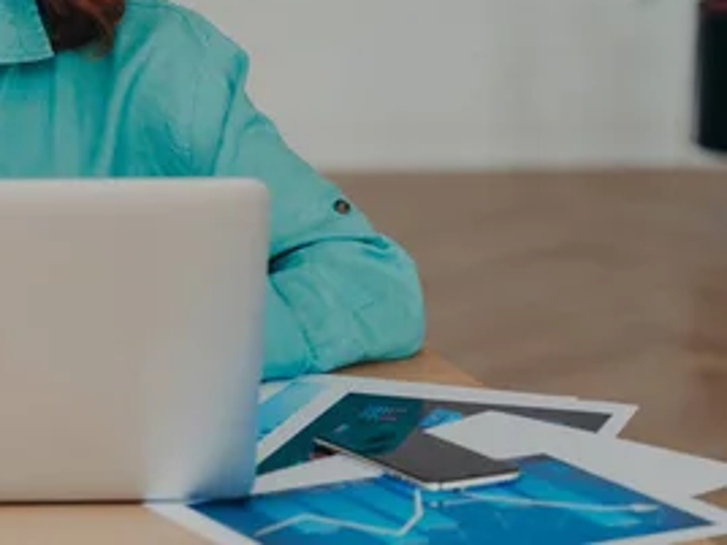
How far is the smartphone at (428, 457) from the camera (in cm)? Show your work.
Opposite edges: (316, 438), (517, 474)
Physical size across the line of sight ~ 11.4 cm
Size in pixels = sqrt((517 - 316)**2 + (474 - 438)**2) = 204 px
Focal length ~ 3440 px
Distance = focal length * physical size / size in pixels = 3440 * 11.4 / 204 = 192.2 cm
